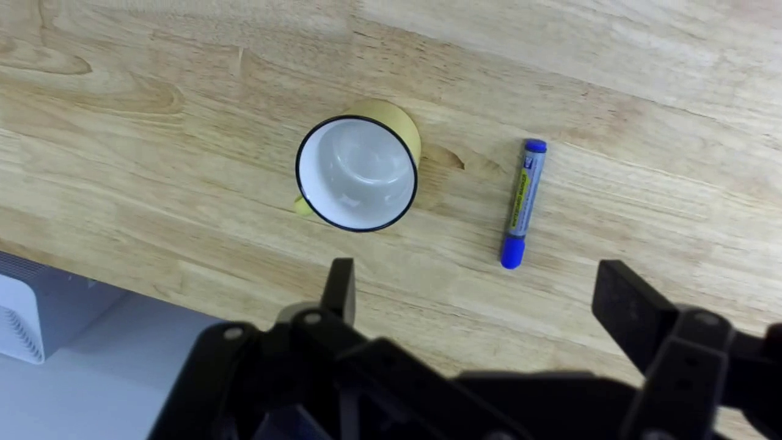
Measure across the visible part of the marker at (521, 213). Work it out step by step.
Real size ≈ 13.0 cm
Edge pixels: (510, 269), (537, 139)
Size in pixels = √((537 - 510)² + (269 - 139)²) = 133 px
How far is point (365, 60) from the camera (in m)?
0.39
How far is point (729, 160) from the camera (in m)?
0.38
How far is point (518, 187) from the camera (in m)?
0.41
